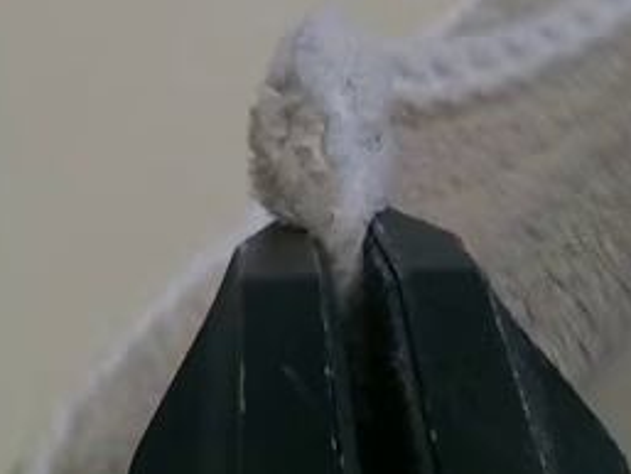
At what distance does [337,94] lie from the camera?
0.311 feet

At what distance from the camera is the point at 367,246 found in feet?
0.284

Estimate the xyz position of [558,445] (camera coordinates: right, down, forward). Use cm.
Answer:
(1.6, 1.4, 6.8)

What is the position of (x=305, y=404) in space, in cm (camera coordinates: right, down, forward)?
(-0.1, 1.1, 6.6)

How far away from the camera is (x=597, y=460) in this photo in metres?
0.068

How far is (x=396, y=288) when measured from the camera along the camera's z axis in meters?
0.077

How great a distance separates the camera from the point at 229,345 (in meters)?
0.072

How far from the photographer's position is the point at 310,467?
0.063m

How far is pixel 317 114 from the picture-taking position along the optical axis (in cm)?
9.3

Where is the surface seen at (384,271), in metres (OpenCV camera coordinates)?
(0.005, 0.003, 0.079)

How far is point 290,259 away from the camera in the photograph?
0.082 m

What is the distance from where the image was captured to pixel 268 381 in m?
0.068
